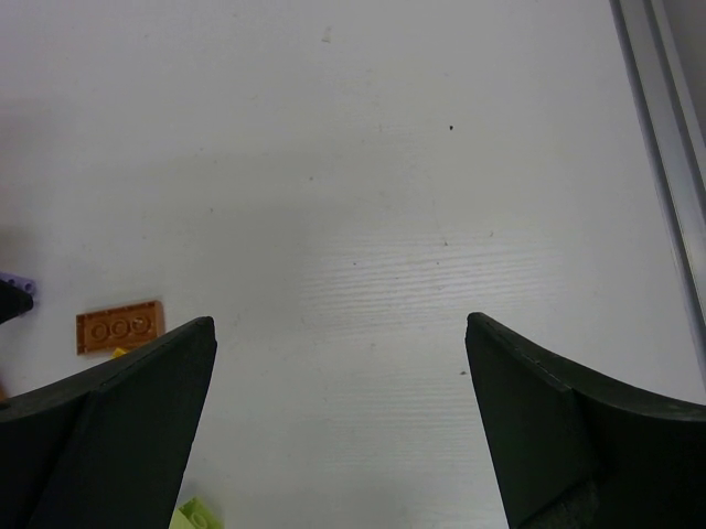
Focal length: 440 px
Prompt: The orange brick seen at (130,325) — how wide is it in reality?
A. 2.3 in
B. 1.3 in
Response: B

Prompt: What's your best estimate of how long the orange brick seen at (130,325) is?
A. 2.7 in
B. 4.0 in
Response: A

